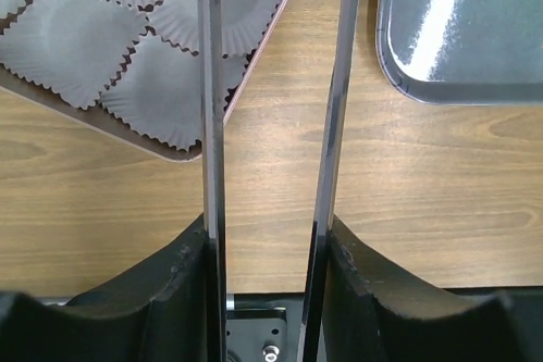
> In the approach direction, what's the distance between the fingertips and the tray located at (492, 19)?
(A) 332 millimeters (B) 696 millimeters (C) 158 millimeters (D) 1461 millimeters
(C)
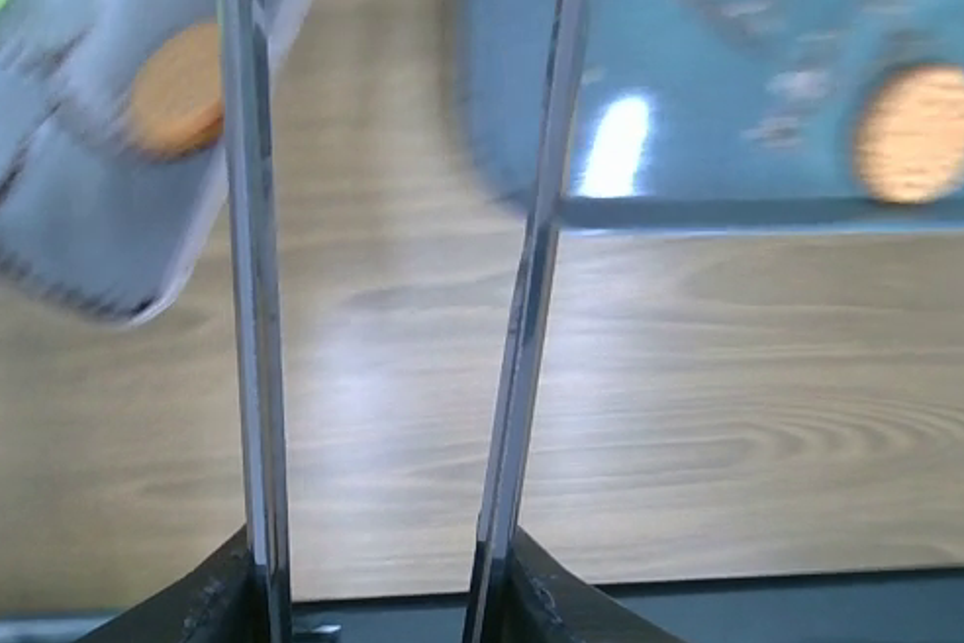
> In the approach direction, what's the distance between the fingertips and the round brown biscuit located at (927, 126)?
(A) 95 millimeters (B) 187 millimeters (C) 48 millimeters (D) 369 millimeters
(B)
